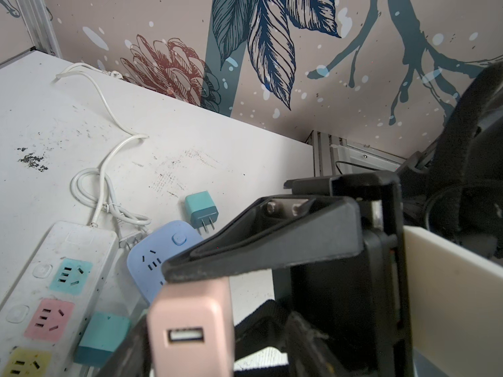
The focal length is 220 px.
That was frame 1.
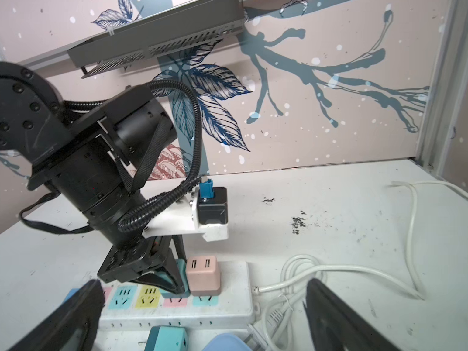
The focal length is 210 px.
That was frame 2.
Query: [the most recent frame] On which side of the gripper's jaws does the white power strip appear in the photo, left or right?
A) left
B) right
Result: A
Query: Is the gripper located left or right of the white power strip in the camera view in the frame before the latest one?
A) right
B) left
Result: A
